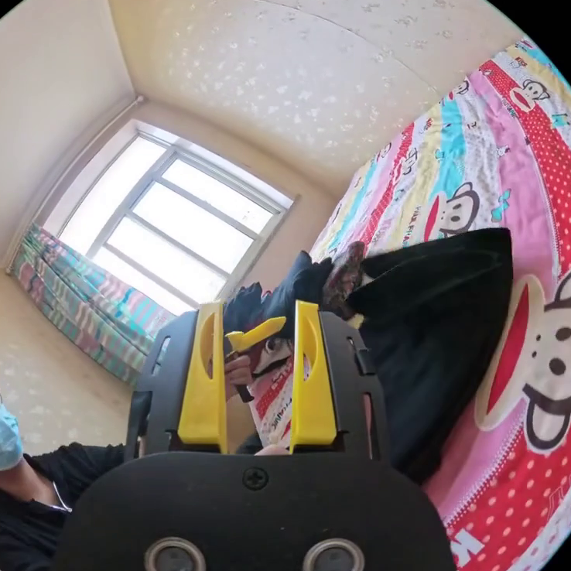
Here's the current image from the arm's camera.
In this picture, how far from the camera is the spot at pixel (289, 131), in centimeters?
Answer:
about 148.6 centimeters
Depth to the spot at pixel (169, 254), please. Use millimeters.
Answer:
about 1697 millimeters
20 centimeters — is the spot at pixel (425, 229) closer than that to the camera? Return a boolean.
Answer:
false
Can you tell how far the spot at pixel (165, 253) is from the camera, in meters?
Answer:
about 1.689 meters
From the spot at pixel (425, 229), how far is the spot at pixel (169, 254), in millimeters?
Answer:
about 1818 millimeters
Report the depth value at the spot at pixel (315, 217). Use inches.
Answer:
about 72.8 inches
